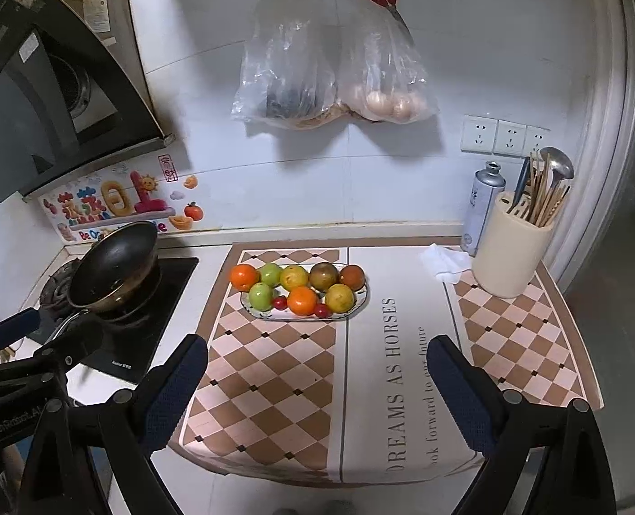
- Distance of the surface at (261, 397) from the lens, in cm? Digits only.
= 45
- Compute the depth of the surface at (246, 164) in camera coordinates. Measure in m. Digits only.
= 0.63
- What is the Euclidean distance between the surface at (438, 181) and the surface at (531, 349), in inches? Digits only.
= 17
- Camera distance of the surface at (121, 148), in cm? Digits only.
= 51
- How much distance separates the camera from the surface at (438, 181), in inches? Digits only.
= 24
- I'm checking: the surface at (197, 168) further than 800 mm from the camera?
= No.
